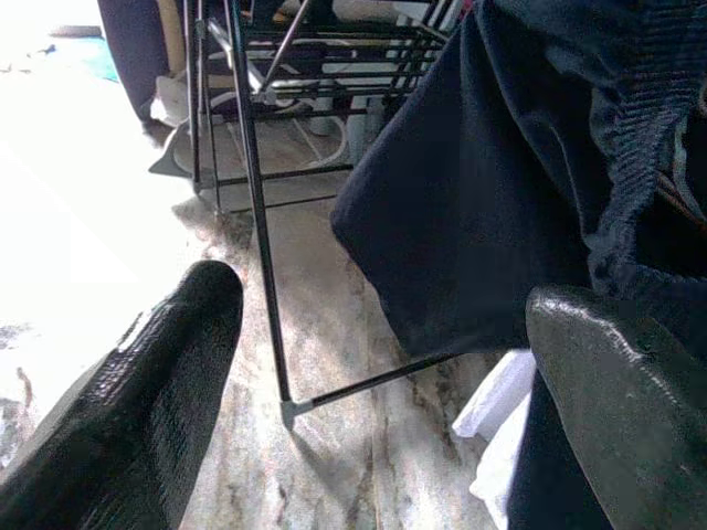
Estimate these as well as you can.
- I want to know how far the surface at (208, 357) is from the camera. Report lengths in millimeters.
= 79
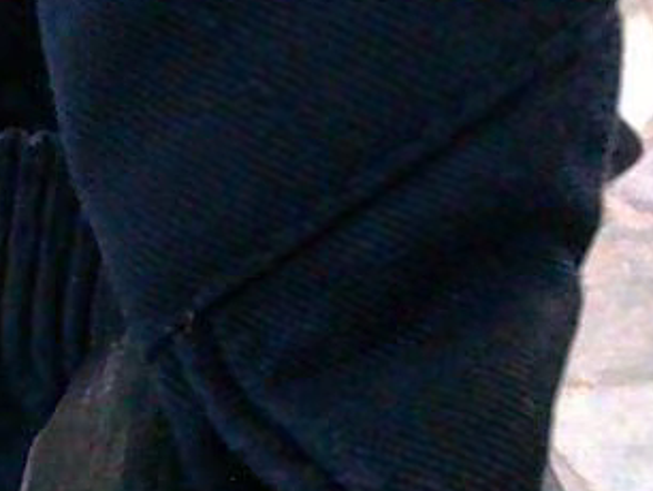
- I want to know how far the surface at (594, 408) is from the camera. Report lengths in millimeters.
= 815
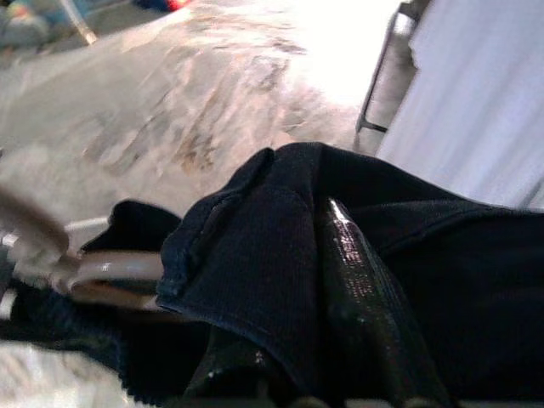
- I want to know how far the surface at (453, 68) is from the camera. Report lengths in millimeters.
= 621
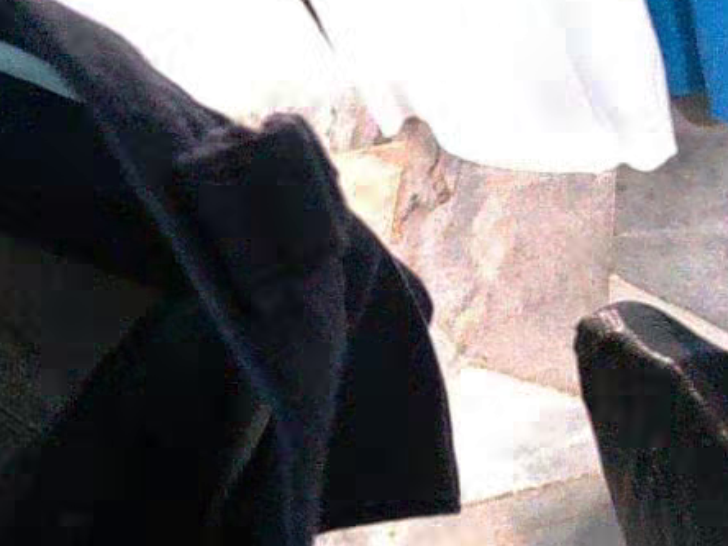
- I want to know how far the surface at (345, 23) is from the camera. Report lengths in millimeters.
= 820
